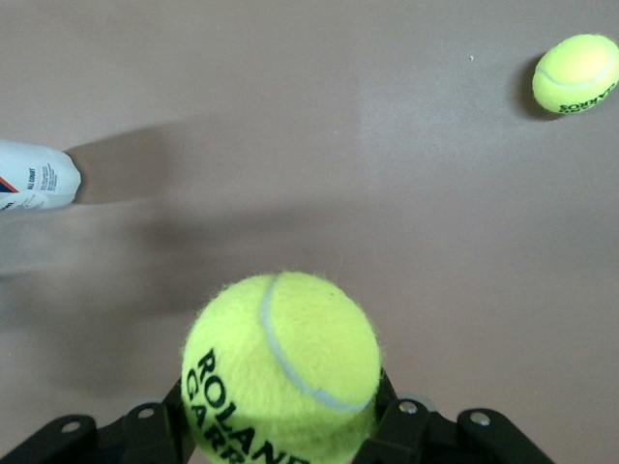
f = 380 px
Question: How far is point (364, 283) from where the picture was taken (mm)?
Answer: Somewhere near 444 mm.

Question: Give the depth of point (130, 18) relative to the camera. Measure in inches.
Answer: Maybe 17 in.

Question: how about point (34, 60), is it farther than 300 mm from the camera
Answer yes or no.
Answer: Yes.

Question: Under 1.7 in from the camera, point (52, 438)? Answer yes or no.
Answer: No.

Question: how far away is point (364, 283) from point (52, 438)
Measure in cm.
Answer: Close to 37 cm.

